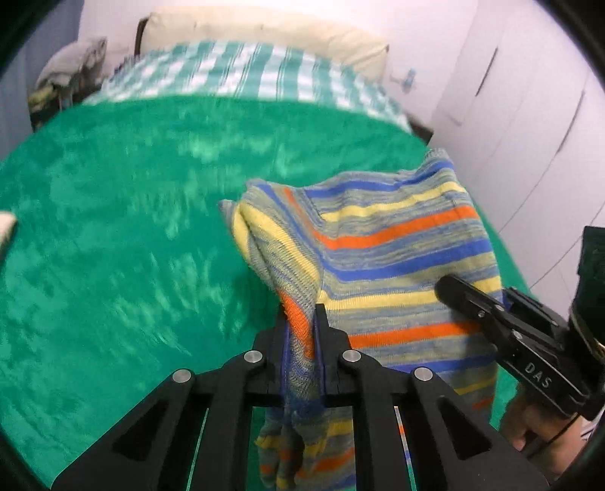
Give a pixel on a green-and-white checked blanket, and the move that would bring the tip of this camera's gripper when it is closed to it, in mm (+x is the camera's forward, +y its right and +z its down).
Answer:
(246, 76), offset (717, -243, -851)

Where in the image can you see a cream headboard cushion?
[264, 30]

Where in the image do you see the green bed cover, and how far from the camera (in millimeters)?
(113,246), 210 millimeters

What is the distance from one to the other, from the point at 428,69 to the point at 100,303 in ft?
7.442

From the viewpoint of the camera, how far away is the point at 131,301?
7.15 inches

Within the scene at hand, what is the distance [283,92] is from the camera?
2.734 feet

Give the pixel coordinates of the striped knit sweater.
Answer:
(397, 241)

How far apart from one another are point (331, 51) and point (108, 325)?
1610 millimetres

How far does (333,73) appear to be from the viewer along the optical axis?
101.5cm

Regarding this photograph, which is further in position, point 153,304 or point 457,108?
point 457,108

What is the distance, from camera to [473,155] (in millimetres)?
1220

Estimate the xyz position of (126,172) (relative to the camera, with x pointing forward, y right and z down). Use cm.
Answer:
(29.1, -28.3, -13.0)

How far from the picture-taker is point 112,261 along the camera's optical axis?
19.8 cm

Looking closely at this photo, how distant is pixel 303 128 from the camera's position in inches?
21.32

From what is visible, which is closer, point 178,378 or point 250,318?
point 178,378

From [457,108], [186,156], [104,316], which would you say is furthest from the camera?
[457,108]

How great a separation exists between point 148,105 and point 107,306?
663 mm

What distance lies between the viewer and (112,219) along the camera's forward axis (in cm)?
23.0

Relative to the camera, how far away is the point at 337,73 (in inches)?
40.62

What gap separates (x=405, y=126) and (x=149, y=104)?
3.798ft

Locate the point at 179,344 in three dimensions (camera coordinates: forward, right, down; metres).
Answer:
(0.175, -0.105, 0.082)
